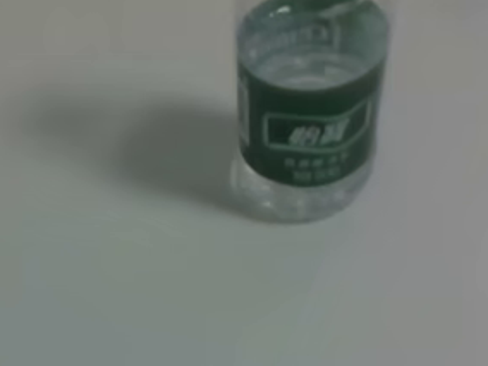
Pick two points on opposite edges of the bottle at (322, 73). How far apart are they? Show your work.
True size ~ 5.6 cm
Edges: (235, 71), (383, 76)
Apparent size = sqrt((383 - 235)**2 + (76 - 71)**2) = 148 px
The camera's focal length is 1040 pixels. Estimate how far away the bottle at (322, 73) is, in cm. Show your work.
Depth = focal length * true size / apparent size = 1040 * 5.6 / 148 = 39.4 cm
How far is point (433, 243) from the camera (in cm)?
43.8
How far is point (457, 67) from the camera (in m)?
0.509
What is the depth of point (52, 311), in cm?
44.3
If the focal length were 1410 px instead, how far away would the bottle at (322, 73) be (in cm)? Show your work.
Depth = focal length * true size / apparent size = 1410 * 5.6 / 148 = 53.4 cm
